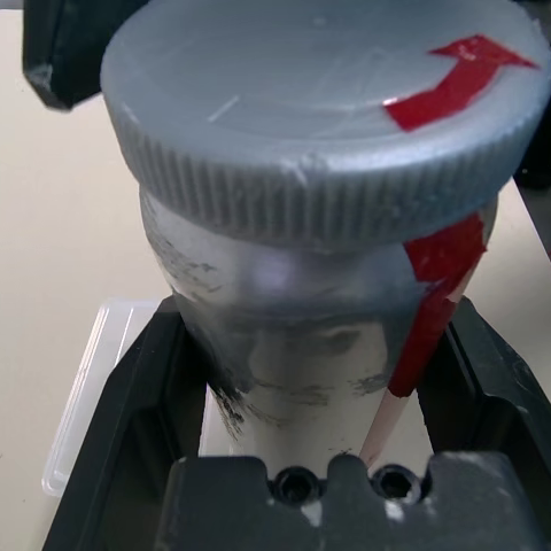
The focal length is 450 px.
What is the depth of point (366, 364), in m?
0.077
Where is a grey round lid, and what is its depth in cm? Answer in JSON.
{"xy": [290, 121], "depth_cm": 5.2}
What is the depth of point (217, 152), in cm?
5.0
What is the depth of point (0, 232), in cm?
30.7
